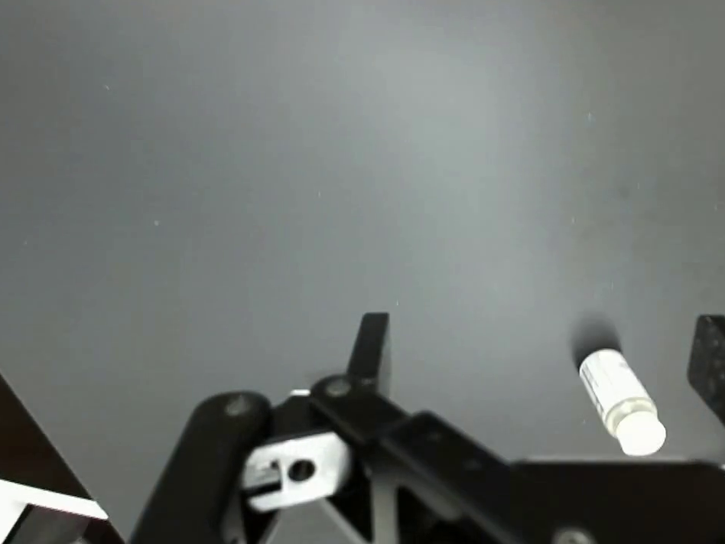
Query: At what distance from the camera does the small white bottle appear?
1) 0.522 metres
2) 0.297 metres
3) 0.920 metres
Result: 1
